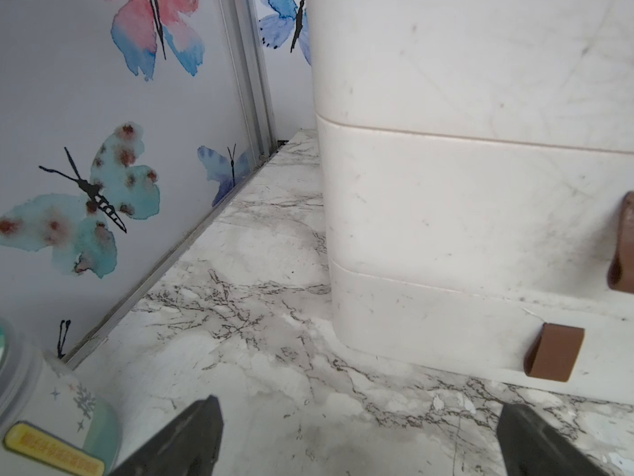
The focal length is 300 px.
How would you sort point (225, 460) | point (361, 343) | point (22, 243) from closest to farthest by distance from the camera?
1. point (225, 460)
2. point (361, 343)
3. point (22, 243)

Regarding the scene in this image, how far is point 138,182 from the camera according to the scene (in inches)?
13.62

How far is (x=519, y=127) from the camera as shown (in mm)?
96

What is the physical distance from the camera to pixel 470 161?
0.354ft

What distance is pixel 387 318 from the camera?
178mm

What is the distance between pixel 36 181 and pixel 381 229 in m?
0.281

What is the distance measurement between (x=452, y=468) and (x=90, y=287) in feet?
1.091

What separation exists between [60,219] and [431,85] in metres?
0.316

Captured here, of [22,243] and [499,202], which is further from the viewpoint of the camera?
[22,243]

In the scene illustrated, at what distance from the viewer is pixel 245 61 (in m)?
0.445

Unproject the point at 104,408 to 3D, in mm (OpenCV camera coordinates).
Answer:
(-117, 90, 185)

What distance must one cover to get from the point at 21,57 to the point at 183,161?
15.6 centimetres

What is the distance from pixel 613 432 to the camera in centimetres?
15.1

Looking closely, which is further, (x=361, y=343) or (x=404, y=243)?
(x=361, y=343)

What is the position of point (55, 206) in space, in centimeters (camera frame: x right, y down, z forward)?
(-21.3, -2.4, 28.2)

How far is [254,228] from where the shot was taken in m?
0.324

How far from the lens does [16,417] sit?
13.3 centimetres

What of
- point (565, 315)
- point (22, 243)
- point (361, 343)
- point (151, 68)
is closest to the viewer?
point (565, 315)

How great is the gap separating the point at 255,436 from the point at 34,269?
0.228 metres

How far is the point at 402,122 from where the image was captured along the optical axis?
0.109 m

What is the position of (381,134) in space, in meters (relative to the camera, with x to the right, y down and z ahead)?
(0.026, -0.037, 0.114)

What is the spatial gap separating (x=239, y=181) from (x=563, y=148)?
446 millimetres
